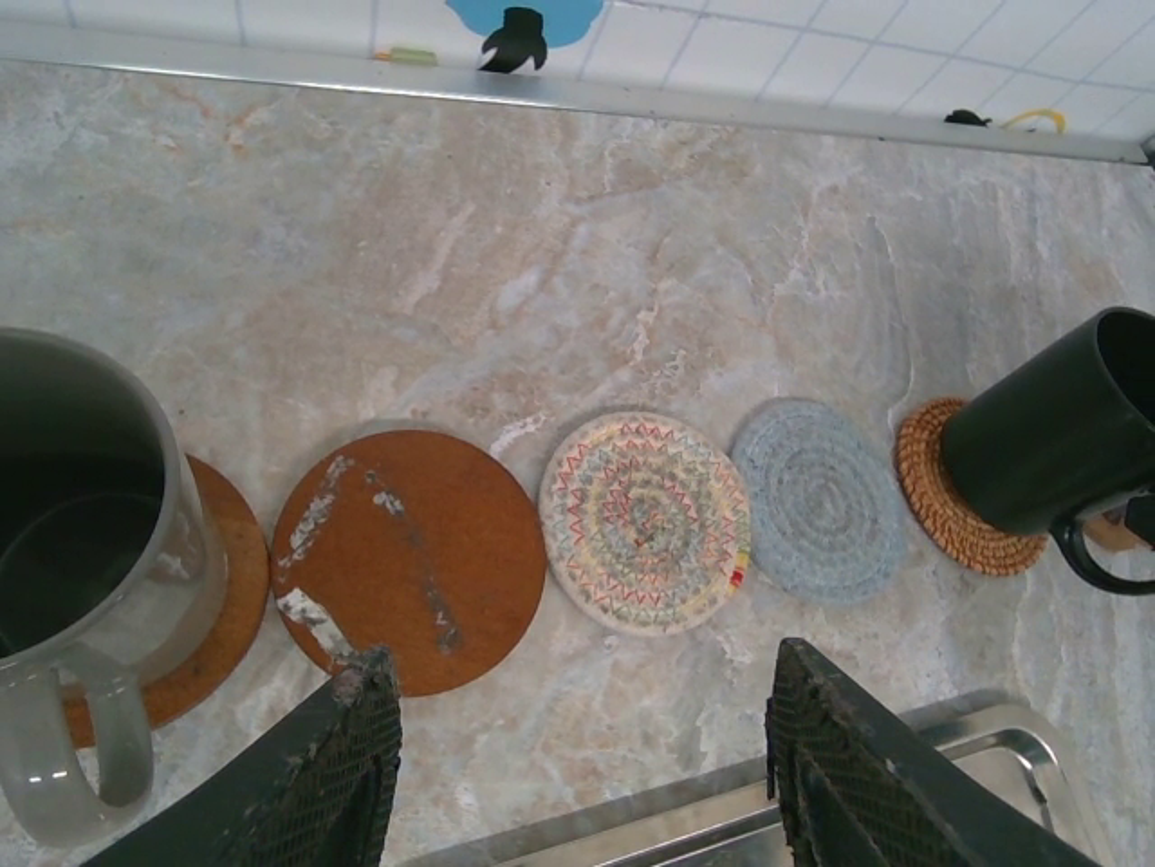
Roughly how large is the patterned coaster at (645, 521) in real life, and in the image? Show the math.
Physical span: about 10.6 cm
Opposite edges: (626, 410), (667, 634)
Span in the image = sqrt((667 - 626)^2 + (634 - 410)^2) = 228 px
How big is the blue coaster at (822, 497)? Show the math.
Physical span: about 11.0 cm
Opposite edges: (798, 398), (843, 602)
Span in the image = sqrt((843 - 798)^2 + (602 - 398)^2) = 209 px
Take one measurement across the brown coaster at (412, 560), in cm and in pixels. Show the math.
Physical span: about 10.9 cm
Opposite edges: (278, 517), (537, 601)
Span in the image = sqrt((537 - 278)^2 + (601 - 517)^2) = 272 px
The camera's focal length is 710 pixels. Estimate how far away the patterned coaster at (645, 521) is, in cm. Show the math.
Distance from the camera = focal length * physical span / span in the image = 710 * 10.6 / 228 = 33.0 cm
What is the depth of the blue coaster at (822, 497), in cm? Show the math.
Distance from the camera = focal length * physical span / span in the image = 710 * 11.0 / 209 = 37.4 cm
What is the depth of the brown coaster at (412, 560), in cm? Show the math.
Distance from the camera = focal length * physical span / span in the image = 710 * 10.9 / 272 = 28.5 cm
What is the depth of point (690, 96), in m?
0.483
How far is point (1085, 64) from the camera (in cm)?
54.9
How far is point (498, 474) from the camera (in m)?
0.311
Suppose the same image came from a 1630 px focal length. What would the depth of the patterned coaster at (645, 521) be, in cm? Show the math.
Distance from the camera = focal length * physical span / span in the image = 1630 * 10.6 / 228 = 75.8 cm
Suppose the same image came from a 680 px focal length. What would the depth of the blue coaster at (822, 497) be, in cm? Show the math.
Distance from the camera = focal length * physical span / span in the image = 680 * 11.0 / 209 = 35.8 cm
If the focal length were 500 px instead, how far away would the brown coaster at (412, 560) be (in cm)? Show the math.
Distance from the camera = focal length * physical span / span in the image = 500 * 10.9 / 272 = 20.0 cm
